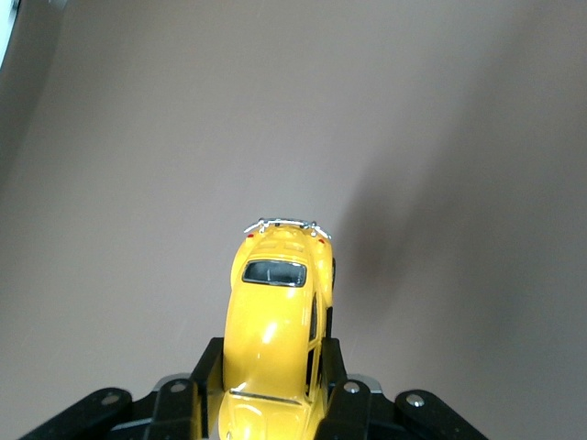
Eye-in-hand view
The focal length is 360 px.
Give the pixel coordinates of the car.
(x=275, y=312)
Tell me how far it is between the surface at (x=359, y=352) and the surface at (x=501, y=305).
They're about 5.5 inches apart.
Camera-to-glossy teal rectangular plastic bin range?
I'd need a view that shows the glossy teal rectangular plastic bin, and this one doesn't.
